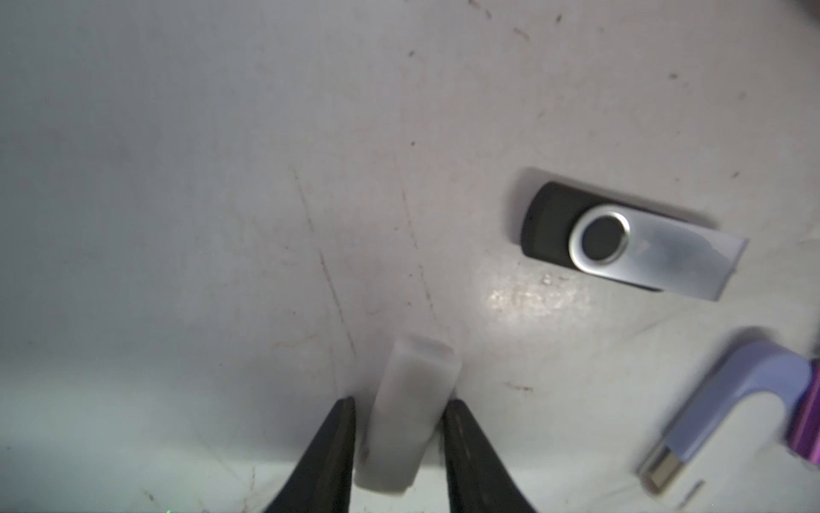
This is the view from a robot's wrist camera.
**Checking: how far is the small white flash drive near (x=417, y=400) from my camera right now?
[1] 5 centimetres
[2] 9 centimetres**
[2]

**What is the longest measurement of the black-and-silver swivel drive near (x=621, y=237)?
[1] 2 centimetres
[2] 5 centimetres
[3] 3 centimetres**
[2]

